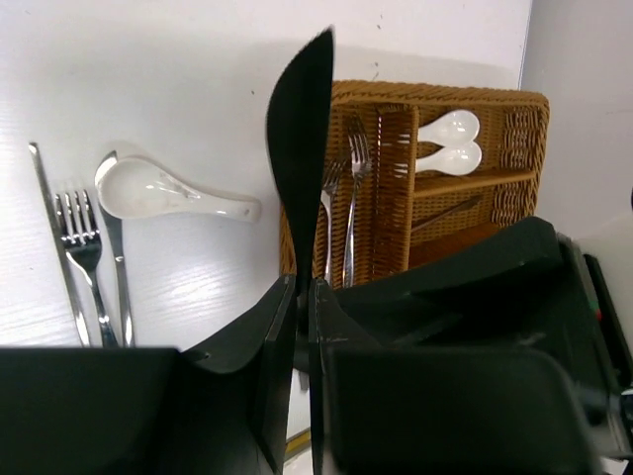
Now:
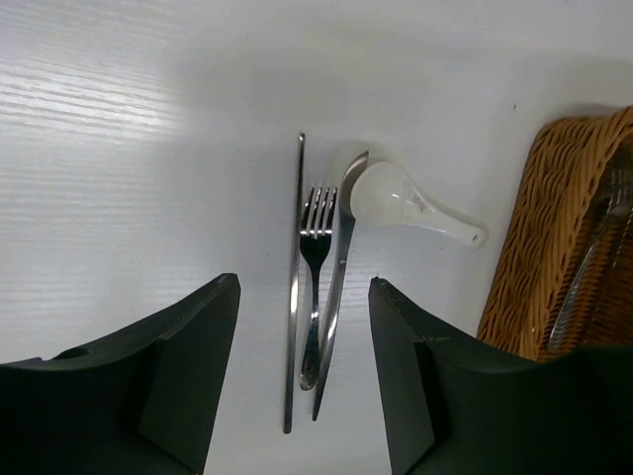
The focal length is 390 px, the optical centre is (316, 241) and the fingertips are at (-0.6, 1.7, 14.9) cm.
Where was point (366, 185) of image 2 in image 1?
[113, 183]
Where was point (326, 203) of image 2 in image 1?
[81, 207]
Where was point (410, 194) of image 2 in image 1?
[171, 184]
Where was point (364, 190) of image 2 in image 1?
[113, 188]
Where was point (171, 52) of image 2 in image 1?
out of view
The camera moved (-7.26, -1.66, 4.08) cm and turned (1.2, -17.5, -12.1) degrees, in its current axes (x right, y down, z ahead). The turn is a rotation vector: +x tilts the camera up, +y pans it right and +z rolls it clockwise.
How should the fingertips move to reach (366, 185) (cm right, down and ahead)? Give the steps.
In image 1: (113, 183)
Lens distortion: small
Without the rotation = (113, 183) rotated by (-1.2, 17.5, 12.1) degrees = (261, 171)
Disparity in x = 261 − 366 = -105 px
Pixels from centre = 261 − 316 = -55 px
Depth = (focal length × move right − pixels from centre × move ahead) / disparity = (390 × (-7.26) − (-55) × 4.08) / (-105) = (-2831.4 − (-224.4)) / (-105) = -2607 / (-105) = 24.8 cm
Right of the camera = (x − centre x) × depth / focal length = (366 − 316) × 24.8 / 390 = 3.2 cm
Down from the camera = (y − centre y) × depth / focal length = (185 − 241) × 24.8 / 390 = -3.6 cm
Offset = (right, down, depth) − fingertips = (3.2, -3.6, 24.8) − (-0.6, 1.7, 14.9) = (3.8, -5.3, 9.9) cm
Is that point where the fingertips would close? no
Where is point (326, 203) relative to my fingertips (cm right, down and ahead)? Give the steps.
In image 1: (81, 207)
Lens distortion: small
Without the rotation = (81, 207) rotated by (-1.2, 17.5, 12.1) degrees = (231, 188)
Disparity in x = 231 − 326 = -95 px
Pixels from centre = 231 − 316 = -85 px
Depth = (focal length × move right − pixels from centre × move ahead) / disparity = (390 × (-7.26) − (-85) × 4.08) / (-95) = (-2831.4 − (-346.8)) / (-95) = -2484.6 / (-95) = 26.2 cm
Right of the camera = (x − centre x) × depth / focal length = (326 − 316) × 26.2 / 390 = 0.7 cm
Down from the camera = (y − centre y) × depth / focal length = (203 − 241) × 26.2 / 390 = -2.6 cm
Offset = (right, down, depth) − fingertips = (0.7, -2.6, 26.2) − (-0.6, 1.7, 14.9) = (1.3, -4.3, 11.3) cm
Is that point where the fingertips would close? no
